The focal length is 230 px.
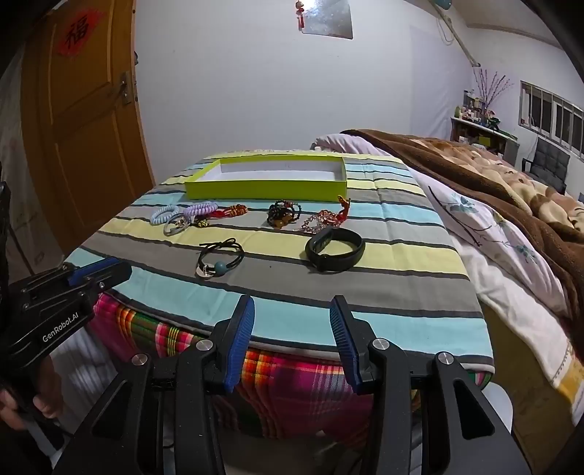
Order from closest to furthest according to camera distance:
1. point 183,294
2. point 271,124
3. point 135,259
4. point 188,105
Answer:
point 183,294 < point 135,259 < point 188,105 < point 271,124

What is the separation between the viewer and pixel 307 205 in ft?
1.090

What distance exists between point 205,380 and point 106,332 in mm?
228

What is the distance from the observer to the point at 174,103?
106.1cm

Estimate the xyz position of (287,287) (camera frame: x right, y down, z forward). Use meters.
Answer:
(-0.003, 0.038, 0.203)

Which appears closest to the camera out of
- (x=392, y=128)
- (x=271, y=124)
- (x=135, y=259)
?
(x=135, y=259)

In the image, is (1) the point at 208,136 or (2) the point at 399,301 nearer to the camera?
(2) the point at 399,301

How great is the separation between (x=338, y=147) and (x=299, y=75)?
861 mm

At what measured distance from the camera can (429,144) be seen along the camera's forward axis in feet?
2.634

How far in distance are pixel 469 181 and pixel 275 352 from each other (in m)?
0.760

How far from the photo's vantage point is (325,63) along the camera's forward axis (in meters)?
1.156

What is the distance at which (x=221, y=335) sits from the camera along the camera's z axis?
8.5 cm

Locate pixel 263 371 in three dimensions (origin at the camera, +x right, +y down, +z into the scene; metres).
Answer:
(-0.019, 0.089, 0.140)

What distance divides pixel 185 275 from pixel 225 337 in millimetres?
159

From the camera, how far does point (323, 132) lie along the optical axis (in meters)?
1.463

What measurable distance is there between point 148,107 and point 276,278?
59.10 inches

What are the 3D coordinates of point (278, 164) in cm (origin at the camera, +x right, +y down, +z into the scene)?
(-2.6, -17.4, 46.4)

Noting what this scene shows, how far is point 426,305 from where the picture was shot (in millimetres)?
171

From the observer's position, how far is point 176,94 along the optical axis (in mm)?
1034

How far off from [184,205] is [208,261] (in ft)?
0.583

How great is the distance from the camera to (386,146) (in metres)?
0.700

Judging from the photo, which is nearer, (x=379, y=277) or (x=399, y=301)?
(x=399, y=301)

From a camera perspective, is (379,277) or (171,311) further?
(379,277)
